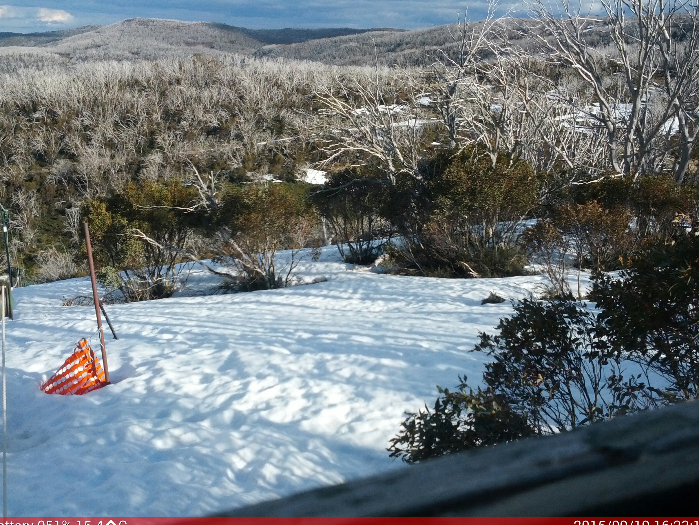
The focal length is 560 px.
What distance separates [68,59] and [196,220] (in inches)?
2074

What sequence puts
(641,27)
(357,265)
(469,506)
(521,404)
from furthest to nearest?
(357,265) > (641,27) > (521,404) > (469,506)

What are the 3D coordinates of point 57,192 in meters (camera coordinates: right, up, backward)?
(-14.53, 3.47, -27.84)

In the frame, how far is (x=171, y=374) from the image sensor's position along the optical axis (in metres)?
5.88

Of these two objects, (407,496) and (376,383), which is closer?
(407,496)

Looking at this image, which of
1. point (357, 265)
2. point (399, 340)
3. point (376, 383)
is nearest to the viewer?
point (376, 383)

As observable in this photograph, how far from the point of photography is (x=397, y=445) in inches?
170

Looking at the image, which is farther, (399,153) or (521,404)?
(399,153)

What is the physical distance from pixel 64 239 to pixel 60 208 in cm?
311

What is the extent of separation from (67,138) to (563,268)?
29900 millimetres

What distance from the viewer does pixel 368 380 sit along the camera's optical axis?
5470 mm

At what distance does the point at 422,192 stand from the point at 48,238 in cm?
1979

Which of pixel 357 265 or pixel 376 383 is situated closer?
pixel 376 383

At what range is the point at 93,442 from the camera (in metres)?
4.42

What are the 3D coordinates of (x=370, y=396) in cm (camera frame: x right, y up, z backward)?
(20, -122, -512)

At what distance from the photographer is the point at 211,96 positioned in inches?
1415

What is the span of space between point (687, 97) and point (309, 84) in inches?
1105

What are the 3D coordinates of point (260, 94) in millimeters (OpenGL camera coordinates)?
(-5803, 10924, -36375)

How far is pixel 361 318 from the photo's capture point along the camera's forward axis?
7.83 meters

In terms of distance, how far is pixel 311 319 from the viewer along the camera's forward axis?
793cm

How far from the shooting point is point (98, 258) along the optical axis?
11.8 metres

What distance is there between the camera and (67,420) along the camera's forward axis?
4.95 m

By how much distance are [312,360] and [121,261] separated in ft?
23.4
